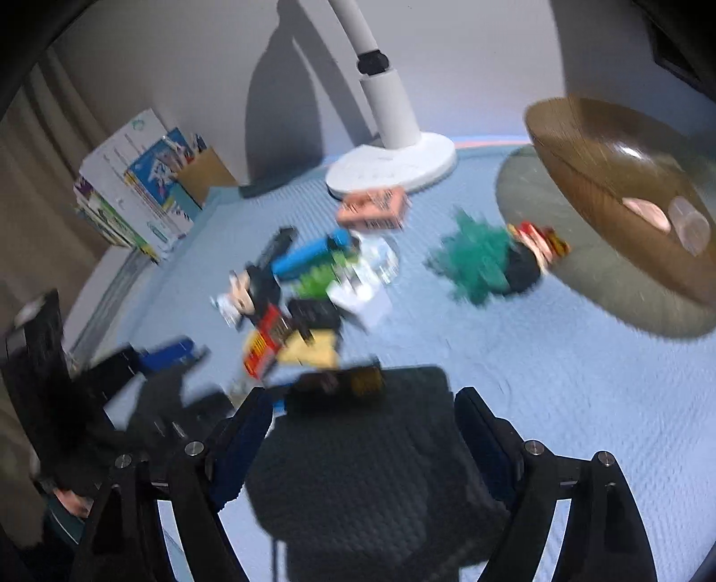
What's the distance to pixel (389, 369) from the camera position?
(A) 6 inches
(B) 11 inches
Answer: (A)
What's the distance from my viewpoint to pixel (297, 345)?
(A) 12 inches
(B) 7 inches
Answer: (B)
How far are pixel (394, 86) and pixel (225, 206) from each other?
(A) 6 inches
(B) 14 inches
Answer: (B)
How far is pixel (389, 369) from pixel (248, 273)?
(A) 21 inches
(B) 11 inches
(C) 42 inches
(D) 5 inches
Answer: (D)
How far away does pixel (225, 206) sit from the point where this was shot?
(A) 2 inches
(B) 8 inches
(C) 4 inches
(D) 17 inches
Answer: (D)
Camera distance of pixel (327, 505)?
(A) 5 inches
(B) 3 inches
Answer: (A)
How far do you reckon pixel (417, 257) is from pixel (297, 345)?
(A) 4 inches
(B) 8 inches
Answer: (A)
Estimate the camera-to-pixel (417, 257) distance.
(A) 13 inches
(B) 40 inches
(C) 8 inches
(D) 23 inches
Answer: (C)
